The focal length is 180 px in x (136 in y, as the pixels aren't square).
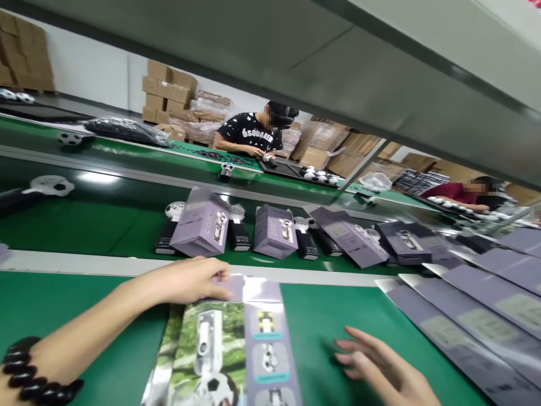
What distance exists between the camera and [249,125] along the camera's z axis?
4.030 ft

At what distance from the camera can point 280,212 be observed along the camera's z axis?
532 millimetres

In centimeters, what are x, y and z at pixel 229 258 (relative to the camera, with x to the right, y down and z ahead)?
(-9.9, 17.1, 40.7)

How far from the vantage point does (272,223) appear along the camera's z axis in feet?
1.475

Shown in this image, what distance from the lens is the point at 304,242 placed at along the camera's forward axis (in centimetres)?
49.3

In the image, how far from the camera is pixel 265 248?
40.4 centimetres

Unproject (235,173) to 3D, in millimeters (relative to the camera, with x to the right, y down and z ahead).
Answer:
(-248, -273, 1196)

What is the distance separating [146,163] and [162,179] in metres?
0.427

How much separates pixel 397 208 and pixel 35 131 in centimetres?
209.5

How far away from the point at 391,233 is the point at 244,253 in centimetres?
55.8

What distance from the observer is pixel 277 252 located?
1.363 ft

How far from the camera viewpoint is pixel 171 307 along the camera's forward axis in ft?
0.779

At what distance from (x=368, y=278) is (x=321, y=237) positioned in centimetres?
15.9

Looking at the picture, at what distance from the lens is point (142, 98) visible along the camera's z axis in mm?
4211

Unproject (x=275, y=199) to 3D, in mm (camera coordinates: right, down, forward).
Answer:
(14, -18, 658)

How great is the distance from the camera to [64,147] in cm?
57.5

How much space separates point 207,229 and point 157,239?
0.105 meters

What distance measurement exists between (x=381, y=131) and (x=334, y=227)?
93.0 cm
